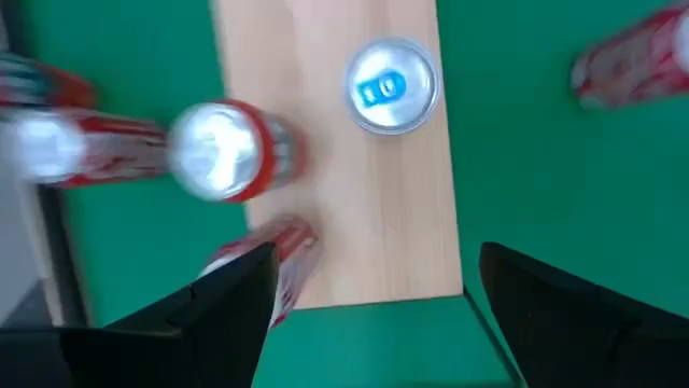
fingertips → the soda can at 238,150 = 12.6 cm
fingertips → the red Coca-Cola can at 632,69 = 28.2 cm
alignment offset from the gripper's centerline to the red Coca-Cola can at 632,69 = 20.6 cm to the right / 5.7 cm up
